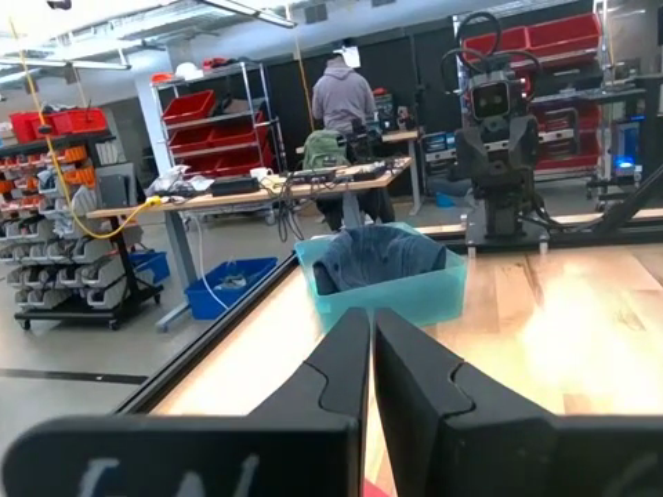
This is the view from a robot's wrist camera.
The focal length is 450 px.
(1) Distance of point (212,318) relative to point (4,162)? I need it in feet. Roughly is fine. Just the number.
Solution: 5
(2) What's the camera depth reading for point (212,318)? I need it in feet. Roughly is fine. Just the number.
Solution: 9
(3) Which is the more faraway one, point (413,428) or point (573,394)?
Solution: point (573,394)
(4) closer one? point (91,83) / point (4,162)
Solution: point (4,162)
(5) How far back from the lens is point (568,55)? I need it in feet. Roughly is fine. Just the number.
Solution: 12
